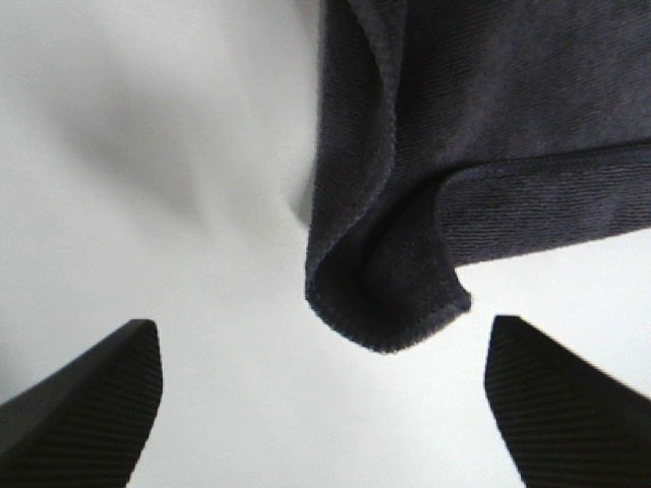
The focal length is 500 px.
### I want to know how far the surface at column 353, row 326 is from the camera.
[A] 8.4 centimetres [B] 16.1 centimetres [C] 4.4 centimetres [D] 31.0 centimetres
[B] 16.1 centimetres

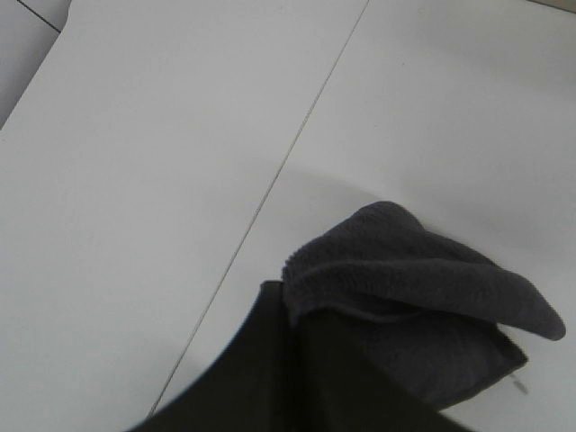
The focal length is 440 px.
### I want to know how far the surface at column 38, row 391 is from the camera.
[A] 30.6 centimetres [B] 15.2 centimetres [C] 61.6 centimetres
[C] 61.6 centimetres

